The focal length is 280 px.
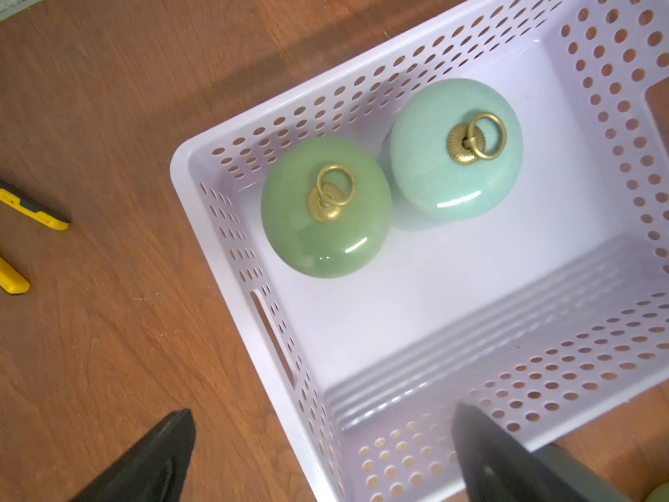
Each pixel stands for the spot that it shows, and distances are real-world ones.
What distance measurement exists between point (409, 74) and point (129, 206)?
10.16 inches

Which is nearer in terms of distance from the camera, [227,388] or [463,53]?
[463,53]

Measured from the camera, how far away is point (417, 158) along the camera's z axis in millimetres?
171

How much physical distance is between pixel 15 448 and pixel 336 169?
1.193 ft

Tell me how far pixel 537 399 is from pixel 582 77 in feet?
0.830

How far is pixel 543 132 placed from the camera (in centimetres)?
26.3

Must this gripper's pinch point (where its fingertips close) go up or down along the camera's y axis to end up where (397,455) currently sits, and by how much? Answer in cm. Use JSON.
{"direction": "down", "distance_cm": 9.3}

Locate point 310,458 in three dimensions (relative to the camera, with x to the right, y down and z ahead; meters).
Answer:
(-0.015, 0.121, 0.173)

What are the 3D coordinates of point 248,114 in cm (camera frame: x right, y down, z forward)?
(-5.4, -8.0, 17.6)

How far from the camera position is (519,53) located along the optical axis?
26.3cm

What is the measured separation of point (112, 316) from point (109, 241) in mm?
63

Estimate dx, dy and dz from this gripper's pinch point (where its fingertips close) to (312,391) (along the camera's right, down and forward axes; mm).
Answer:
(-15, 56, 135)

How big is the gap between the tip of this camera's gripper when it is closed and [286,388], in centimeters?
9.2

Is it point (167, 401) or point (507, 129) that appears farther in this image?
point (167, 401)

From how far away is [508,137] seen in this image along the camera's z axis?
0.171 m

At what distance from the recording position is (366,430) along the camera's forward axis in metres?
0.249

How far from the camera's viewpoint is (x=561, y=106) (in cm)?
26.4

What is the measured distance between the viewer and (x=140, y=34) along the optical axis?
251 millimetres

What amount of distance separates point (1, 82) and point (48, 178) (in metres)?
0.090

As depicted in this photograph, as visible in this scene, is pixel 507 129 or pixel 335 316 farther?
pixel 335 316

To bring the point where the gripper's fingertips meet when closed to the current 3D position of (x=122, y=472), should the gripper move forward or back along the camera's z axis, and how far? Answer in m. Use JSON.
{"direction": "back", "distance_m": 0.035}

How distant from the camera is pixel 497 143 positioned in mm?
168

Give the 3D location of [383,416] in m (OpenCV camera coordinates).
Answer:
(0.044, 0.141, 0.255)

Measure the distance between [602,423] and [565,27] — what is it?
0.335 m

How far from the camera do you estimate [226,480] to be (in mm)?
249
